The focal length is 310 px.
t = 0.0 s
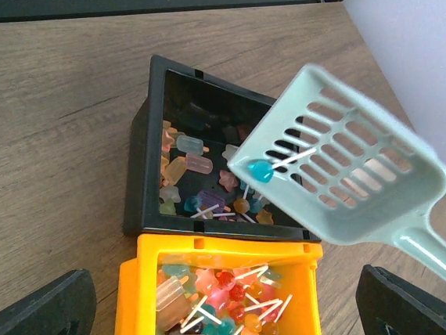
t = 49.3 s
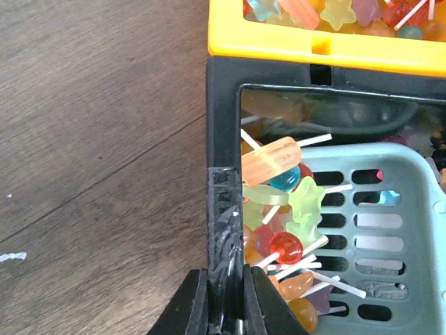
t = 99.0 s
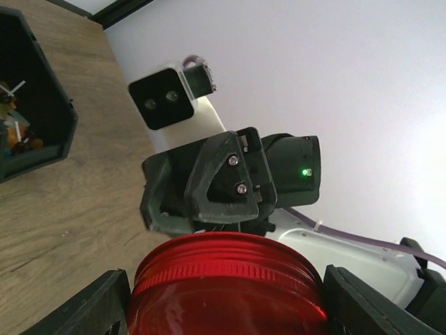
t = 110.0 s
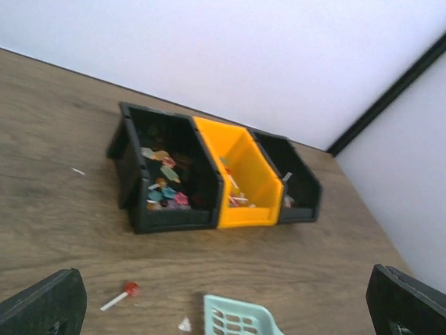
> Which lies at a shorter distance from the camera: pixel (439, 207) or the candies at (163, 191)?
The candies at (163, 191).
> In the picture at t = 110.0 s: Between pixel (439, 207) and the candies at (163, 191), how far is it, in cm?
67cm.
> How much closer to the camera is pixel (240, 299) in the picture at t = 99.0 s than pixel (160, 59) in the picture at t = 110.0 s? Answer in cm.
53cm.
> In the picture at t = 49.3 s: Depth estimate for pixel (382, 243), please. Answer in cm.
14cm.
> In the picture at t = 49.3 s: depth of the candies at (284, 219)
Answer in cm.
14cm.
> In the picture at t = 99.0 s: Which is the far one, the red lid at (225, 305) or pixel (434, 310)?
Pixel (434, 310).
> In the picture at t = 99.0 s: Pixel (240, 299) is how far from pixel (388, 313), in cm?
3cm.
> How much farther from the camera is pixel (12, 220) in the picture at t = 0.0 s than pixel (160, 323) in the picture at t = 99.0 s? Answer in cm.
12cm.
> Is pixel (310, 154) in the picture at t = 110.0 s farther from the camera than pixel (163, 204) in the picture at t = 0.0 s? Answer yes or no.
Yes.
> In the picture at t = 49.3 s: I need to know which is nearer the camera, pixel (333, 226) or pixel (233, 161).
Pixel (233, 161).
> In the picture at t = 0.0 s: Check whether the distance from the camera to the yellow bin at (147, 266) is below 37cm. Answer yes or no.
Yes.
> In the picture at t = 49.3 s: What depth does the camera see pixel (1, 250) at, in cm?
14cm.
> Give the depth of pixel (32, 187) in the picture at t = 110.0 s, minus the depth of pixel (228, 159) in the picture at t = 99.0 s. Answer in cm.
13cm.
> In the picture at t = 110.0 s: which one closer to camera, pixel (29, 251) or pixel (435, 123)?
Pixel (29, 251).
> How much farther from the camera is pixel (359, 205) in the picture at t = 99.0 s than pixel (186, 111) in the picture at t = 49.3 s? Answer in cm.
52cm.
